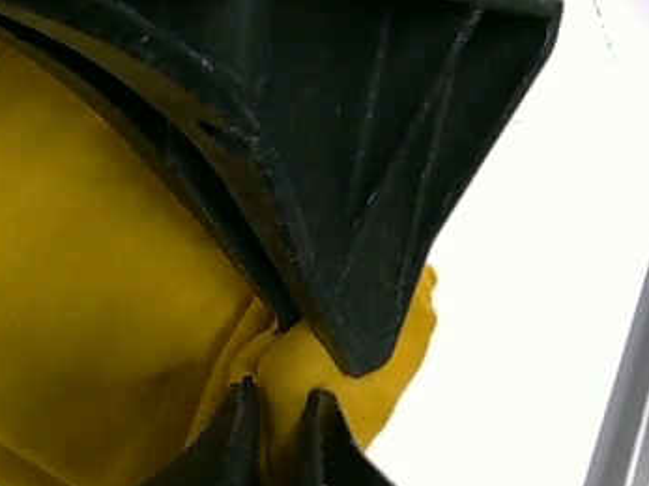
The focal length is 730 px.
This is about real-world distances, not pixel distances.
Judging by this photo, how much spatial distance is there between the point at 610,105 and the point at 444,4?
0.707 feet

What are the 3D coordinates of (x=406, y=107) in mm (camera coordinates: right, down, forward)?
(13, -21, 118)

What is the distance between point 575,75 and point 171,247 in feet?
0.63

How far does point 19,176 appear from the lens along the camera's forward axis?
0.15 metres

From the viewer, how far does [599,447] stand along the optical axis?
0.774 ft

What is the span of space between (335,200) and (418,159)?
0.02m

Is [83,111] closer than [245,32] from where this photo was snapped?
No

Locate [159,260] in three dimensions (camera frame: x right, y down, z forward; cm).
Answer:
(-3.7, 0.4, 16.3)

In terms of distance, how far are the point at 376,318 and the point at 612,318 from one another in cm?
15.2

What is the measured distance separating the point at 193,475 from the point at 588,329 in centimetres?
19.0

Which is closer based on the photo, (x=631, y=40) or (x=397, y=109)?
(x=397, y=109)

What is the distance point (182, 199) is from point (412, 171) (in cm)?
4.1

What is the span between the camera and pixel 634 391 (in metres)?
0.25

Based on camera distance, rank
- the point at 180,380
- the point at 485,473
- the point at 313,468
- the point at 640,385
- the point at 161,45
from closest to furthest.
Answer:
the point at 161,45 → the point at 313,468 → the point at 180,380 → the point at 485,473 → the point at 640,385

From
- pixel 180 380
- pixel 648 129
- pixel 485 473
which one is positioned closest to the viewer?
pixel 180 380

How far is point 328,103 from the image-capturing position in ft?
0.35

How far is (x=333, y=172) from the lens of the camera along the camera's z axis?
113 millimetres

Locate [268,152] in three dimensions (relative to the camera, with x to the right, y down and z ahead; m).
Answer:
(-0.007, -0.012, 0.097)

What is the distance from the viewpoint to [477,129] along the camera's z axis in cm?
13.2

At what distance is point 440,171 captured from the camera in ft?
0.43

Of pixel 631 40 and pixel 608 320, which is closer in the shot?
pixel 608 320

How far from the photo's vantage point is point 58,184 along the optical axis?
157 mm

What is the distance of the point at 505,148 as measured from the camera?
0.25 metres
